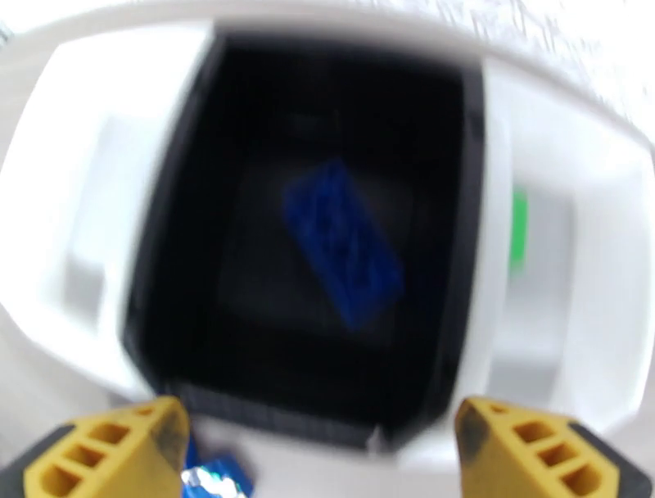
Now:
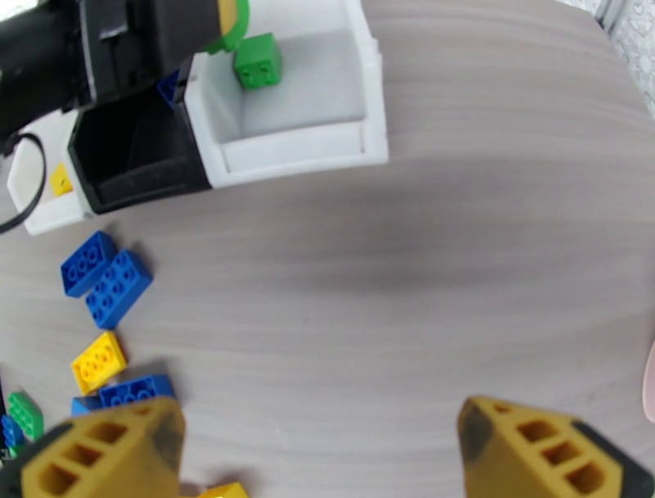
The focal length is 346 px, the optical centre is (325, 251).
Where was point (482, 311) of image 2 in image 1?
out of view
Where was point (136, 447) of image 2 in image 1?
on the gripper
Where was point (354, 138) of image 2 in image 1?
hidden
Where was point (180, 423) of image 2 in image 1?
on the gripper
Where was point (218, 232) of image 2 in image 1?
[365, 468]
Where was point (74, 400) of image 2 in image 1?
out of view
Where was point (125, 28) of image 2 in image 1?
moved
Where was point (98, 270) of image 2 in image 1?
hidden
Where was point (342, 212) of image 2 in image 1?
hidden
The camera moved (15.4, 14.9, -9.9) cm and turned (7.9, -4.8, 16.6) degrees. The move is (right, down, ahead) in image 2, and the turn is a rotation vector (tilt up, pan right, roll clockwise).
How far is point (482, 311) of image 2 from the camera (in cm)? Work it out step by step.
Match in image 1: out of view, so can't triangulate
Depth by eye ≈ 20.2 cm
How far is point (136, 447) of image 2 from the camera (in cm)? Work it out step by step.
Match in image 1: it moves with the camera, so can't triangulate
Depth by eye ≈ 6.1 cm
